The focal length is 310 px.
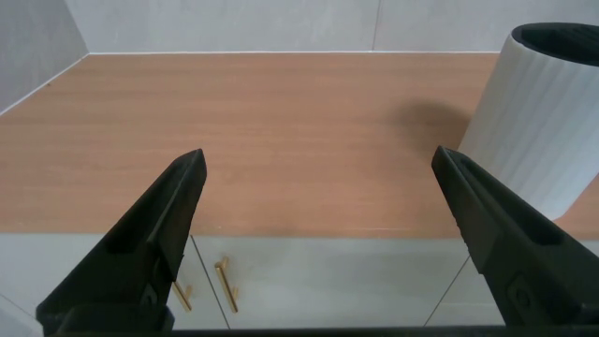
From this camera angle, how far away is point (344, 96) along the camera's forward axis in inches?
23.25

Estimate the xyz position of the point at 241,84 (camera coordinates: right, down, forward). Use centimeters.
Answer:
(-11.9, -17.8, 63.3)

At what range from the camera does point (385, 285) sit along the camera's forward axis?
0.465 metres

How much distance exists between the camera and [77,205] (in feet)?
1.250

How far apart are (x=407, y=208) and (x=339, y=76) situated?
1.274 feet

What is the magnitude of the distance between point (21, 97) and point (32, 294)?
0.388 meters

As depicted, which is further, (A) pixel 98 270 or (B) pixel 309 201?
(B) pixel 309 201

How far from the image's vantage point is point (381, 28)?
74.1 cm

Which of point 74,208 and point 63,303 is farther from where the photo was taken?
point 74,208

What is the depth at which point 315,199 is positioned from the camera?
384 mm

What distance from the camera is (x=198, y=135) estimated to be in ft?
1.620

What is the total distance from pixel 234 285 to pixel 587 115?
1.518ft

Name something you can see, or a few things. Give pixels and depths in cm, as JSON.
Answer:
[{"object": "holder", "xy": [533, 122], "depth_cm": 29.0}]

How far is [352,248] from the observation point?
384 millimetres

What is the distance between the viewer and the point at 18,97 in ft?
1.953

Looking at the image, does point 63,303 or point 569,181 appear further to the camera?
point 569,181

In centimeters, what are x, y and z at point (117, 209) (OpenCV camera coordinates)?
(-22.6, 4.9, 37.5)

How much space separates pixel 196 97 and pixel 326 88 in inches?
10.20
